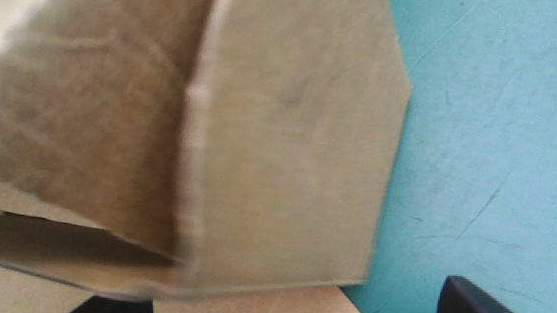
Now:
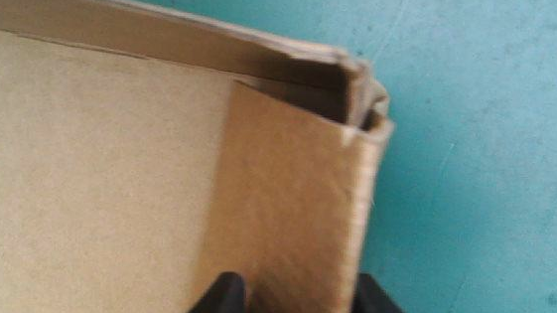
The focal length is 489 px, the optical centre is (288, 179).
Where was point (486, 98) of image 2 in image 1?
[551, 41]
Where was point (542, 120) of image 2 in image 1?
out of view
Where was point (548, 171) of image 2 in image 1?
out of view
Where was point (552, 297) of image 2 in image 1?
out of view
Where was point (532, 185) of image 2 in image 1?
out of view
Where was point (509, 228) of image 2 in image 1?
[554, 135]
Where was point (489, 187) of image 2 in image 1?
[544, 103]
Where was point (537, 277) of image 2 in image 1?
out of view
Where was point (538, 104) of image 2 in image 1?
out of view
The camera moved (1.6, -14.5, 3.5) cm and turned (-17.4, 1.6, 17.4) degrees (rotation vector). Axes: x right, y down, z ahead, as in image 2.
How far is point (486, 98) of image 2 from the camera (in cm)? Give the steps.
Same point in image 1: (551, 41)
Lens distortion: small
Without the rotation = (551, 41) rotated by (17.4, -1.6, -17.4) degrees = (492, -223)
Disparity in y = -223 - 98 = -321 px
Pixels from centre = -223 - 179 = -402 px
Depth = (focal length * move down - pixels from centre * move ahead) / disparity = (489 * (-14.5) - (-402) * 3.5) / (-321) = (-7090.5 - (-1407)) / (-321) = -5683.5 / (-321) = 17.7 cm
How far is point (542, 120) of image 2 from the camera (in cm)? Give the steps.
Same point in image 1: out of view, so can't triangulate
Estimated depth: about 17.5 cm
